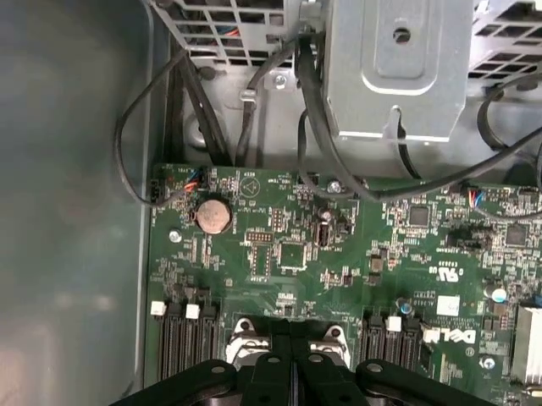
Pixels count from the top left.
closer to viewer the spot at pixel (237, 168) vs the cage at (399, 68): The cage at (399, 68)
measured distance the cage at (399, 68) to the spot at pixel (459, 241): 5 inches
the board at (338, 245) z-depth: 8 inches
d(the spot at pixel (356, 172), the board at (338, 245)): 2 inches
